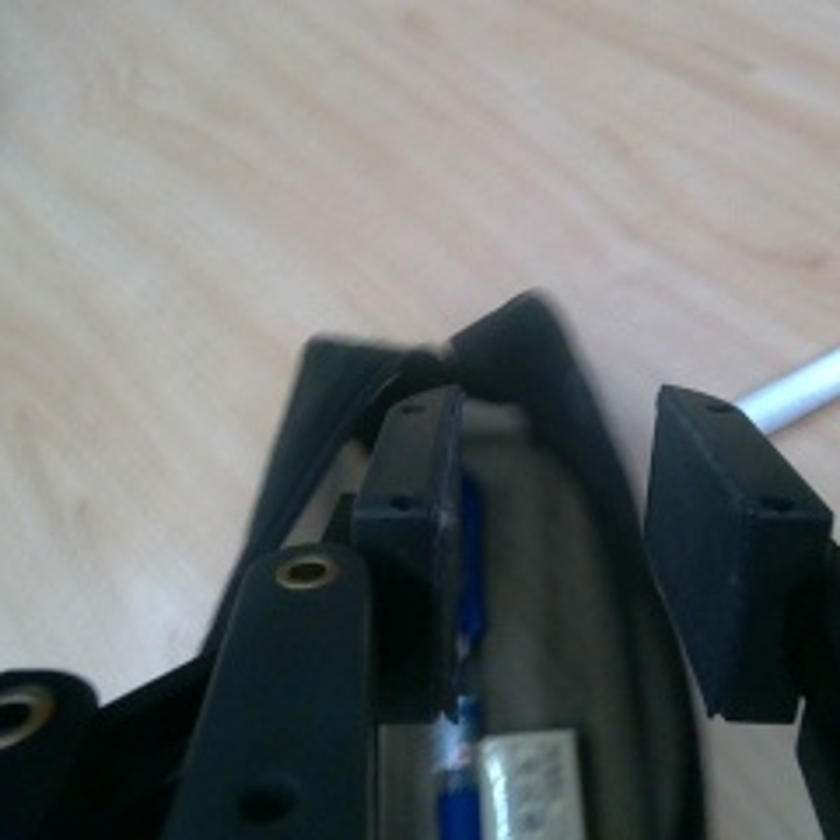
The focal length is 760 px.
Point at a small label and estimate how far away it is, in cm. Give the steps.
Location: (533, 778)
Edges: (482, 790), (579, 783)
Size in the image = √((579 - 482)² + (790 - 783)²) = 97 px
True size ≈ 2.3 cm
Depth = focal length · true size / size in the image = 760 · 2.3 / 97 = 18.0 cm
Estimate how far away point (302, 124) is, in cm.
31.5
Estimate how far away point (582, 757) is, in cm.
18.0
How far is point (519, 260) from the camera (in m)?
0.263
